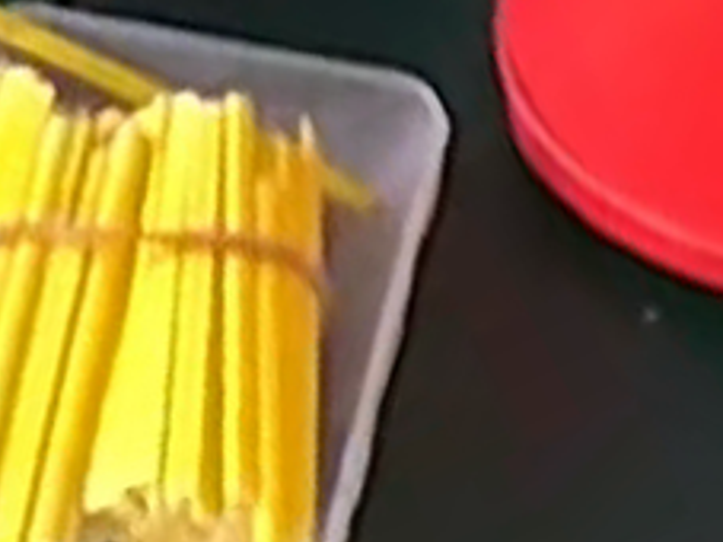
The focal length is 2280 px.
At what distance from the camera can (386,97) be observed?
0.36 meters

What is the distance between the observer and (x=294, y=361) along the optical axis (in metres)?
0.33

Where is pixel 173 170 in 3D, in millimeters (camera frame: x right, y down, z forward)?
(-28, -15, 338)

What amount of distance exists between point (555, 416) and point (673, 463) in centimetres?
1.9

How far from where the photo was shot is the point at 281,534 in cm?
30.8

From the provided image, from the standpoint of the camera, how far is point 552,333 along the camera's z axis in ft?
1.17

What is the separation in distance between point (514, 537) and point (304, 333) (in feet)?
0.15

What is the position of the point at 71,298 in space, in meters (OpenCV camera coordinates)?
(-0.042, 0.004, 0.327)

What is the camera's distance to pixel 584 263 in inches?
14.29

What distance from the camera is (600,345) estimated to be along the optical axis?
0.36m

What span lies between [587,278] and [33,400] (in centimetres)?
9.3

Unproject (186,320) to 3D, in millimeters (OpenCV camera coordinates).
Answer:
(-25, 7, 322)

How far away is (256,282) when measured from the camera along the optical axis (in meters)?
0.33

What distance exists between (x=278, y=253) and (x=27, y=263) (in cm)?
3.7

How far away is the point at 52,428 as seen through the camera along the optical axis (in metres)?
0.31

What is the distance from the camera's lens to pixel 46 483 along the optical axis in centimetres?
31.0

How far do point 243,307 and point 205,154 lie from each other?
2.8 cm
